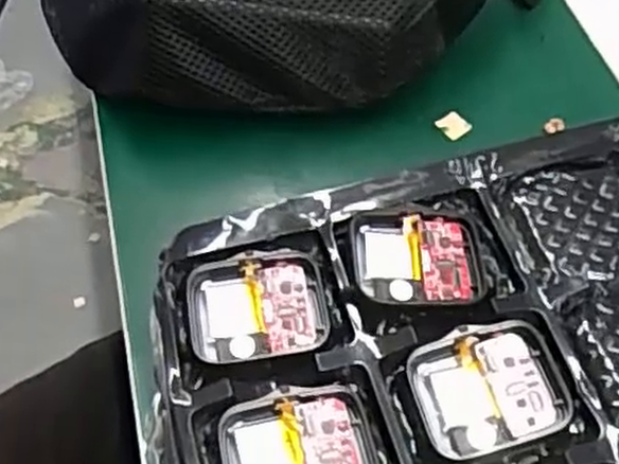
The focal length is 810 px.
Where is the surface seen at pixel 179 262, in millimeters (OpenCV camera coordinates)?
(-42, 10, 260)

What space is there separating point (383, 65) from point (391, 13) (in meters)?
0.027

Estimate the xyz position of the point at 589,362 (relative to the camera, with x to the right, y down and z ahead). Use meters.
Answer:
(0.086, 0.040, 0.245)

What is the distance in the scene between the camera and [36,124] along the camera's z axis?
1.393 metres

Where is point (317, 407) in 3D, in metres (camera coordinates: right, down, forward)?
(0.002, 0.052, 0.237)

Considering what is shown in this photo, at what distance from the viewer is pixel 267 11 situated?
40.7 cm

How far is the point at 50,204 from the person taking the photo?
130.4 cm

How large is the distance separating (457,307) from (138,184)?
23.6 centimetres

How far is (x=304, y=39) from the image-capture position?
1.355ft

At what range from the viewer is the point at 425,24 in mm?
429

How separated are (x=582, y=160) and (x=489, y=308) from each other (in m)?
0.072

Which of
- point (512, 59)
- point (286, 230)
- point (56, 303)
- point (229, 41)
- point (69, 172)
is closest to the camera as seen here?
point (286, 230)

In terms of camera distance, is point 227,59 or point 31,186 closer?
point 227,59

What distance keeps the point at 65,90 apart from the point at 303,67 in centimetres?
111.8

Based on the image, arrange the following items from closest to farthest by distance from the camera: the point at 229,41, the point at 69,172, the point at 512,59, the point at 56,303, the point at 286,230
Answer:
the point at 286,230 → the point at 229,41 → the point at 512,59 → the point at 56,303 → the point at 69,172

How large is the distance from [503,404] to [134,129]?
28.2 cm

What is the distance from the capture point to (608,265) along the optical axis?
0.868ft

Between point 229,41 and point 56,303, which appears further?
point 56,303

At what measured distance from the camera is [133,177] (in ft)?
1.434

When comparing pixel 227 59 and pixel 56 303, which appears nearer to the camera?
pixel 227 59

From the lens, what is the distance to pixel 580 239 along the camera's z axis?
271mm

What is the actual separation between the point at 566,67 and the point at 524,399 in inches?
12.33

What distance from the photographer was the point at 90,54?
1.485ft
